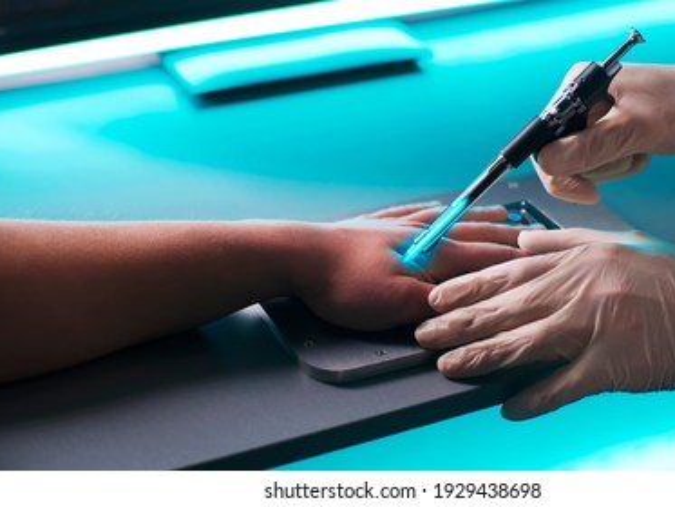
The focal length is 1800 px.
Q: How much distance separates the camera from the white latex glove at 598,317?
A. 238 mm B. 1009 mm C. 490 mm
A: B
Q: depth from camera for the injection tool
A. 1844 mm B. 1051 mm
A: B
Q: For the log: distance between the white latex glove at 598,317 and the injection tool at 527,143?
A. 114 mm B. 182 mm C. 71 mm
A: A
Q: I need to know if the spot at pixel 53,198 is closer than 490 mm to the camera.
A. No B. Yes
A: A
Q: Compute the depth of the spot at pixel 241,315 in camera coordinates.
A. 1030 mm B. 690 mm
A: A
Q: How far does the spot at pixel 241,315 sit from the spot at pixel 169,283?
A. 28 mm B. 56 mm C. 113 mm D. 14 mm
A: B
